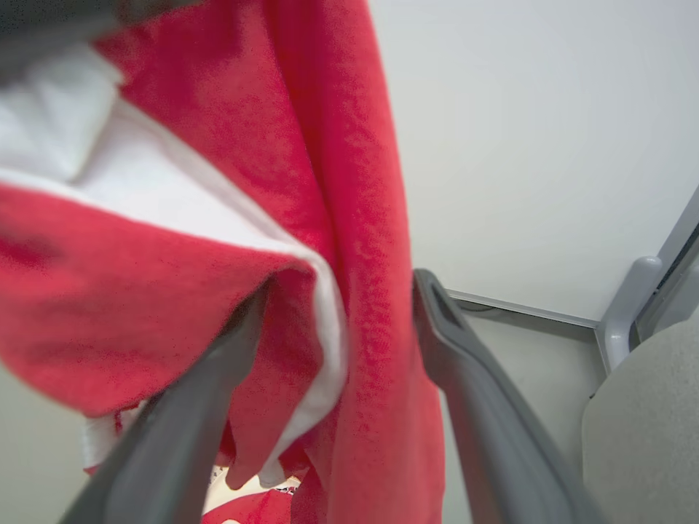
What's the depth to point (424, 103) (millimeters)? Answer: 551
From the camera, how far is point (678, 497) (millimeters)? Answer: 265
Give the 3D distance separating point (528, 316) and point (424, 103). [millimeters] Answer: 524
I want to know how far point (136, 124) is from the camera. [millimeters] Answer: 79
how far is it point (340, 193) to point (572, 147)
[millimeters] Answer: 562
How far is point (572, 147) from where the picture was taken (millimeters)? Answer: 518
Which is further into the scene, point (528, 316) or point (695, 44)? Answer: point (528, 316)
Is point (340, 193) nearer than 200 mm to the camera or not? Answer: yes
